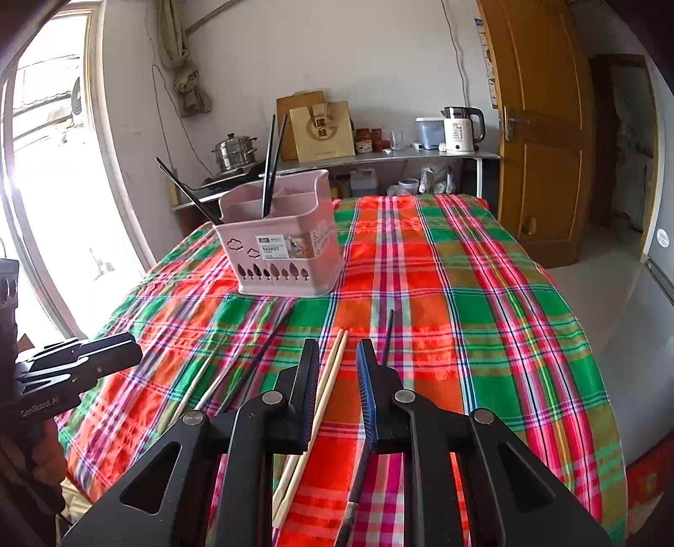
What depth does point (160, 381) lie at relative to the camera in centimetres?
23.9

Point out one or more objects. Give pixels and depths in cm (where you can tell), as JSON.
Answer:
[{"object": "kettle", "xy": [459, 131], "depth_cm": 93.7}, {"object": "steamer pot", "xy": [234, 152], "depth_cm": 127.4}, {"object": "pink utensil basket", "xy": [282, 253], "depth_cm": 30.5}, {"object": "wooden door", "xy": [539, 139]}, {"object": "steel counter", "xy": [379, 158], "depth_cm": 107.5}]

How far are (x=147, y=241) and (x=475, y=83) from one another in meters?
2.187

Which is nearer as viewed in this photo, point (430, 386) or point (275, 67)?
point (430, 386)

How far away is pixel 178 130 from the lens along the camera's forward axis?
1.254 m

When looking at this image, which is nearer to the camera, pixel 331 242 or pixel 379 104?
pixel 331 242

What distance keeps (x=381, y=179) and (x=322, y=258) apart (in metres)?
1.396

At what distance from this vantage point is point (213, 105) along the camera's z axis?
1.360 metres

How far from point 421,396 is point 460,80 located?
5.875 feet

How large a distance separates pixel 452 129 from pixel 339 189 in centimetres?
77.7

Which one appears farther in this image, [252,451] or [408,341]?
[408,341]

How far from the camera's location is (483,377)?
0.189 meters

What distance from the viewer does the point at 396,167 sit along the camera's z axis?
1.481m

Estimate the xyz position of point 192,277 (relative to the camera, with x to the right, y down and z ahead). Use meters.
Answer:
(-0.262, -0.009, 0.428)

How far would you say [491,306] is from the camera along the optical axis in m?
0.253

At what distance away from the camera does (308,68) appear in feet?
3.943

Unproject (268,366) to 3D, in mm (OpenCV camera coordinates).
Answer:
(-66, 85, 246)

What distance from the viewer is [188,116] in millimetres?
1317
